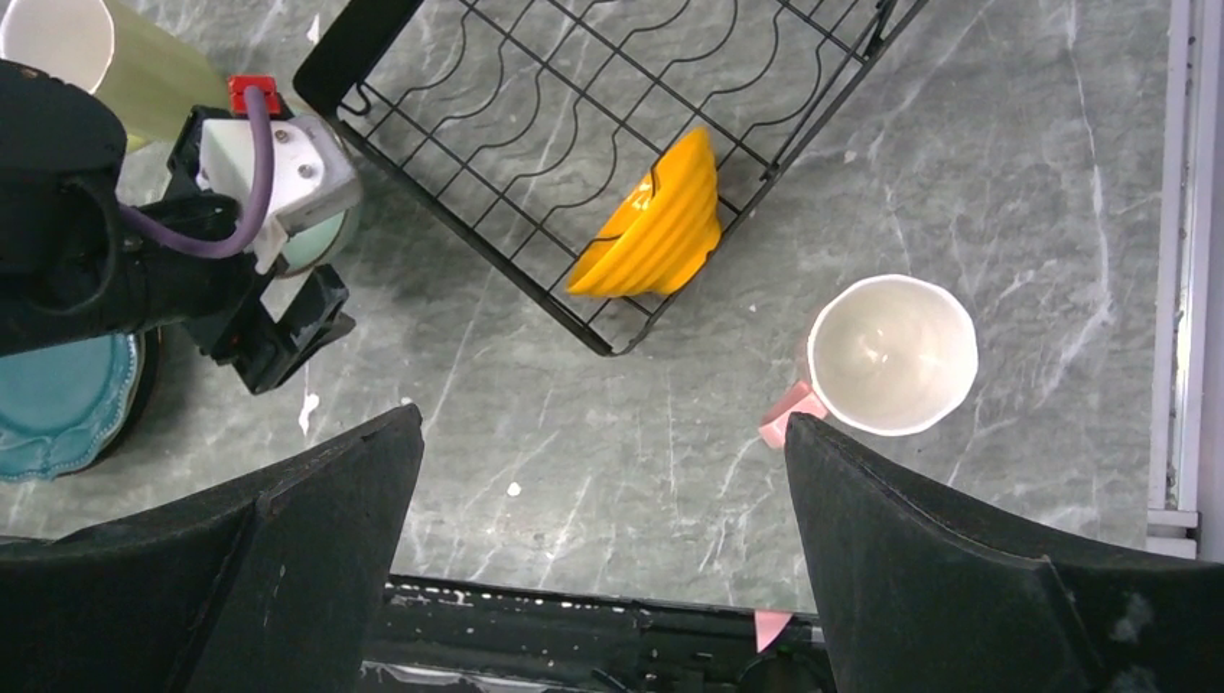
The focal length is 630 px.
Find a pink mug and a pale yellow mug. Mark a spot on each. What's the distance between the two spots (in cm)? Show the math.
Pink mug: pixel (889, 347), depth ≈ 38.5 cm
Pale yellow mug: pixel (82, 39), depth ≈ 39.9 cm
Offset across the image ≈ 54.9 cm
Depth offset = 39.9 − 38.5 = 1.4 cm
Total distance = √(offset across the image² + depth offset²) = √(54.9² + 1.4²) = 54.9 cm
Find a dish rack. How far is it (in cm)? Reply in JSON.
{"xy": [516, 101], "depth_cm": 46.1}
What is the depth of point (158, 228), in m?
0.281
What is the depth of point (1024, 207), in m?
0.413
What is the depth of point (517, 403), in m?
0.463
